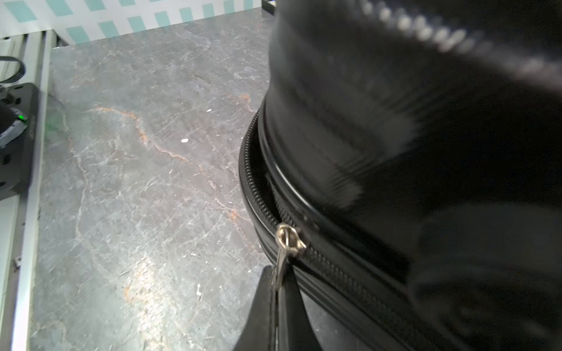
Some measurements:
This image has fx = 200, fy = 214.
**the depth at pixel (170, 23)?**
I'd say 45.8 cm.

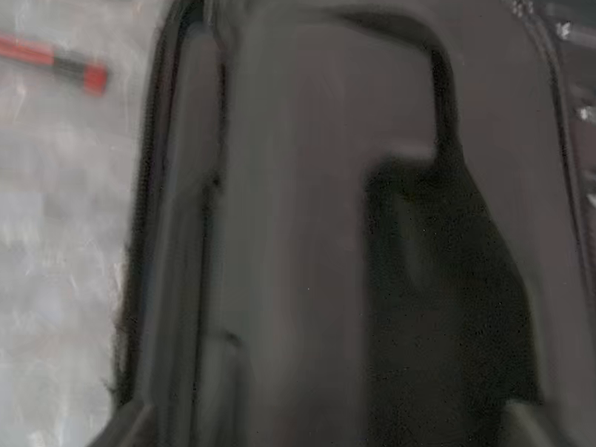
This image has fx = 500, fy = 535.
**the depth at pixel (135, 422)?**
I'd say 9.3 cm.

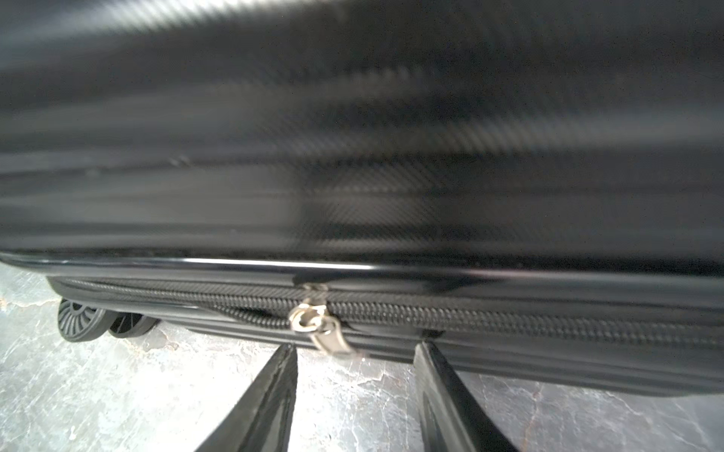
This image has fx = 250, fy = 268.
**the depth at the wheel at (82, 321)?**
I'd say 16.4 cm.

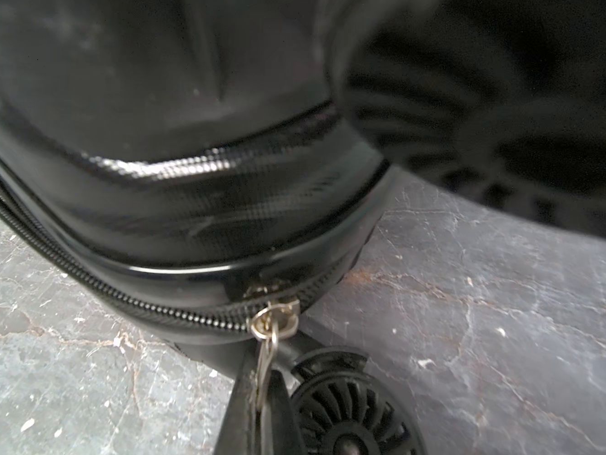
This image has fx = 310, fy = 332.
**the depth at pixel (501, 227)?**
I'd say 23.4 cm.

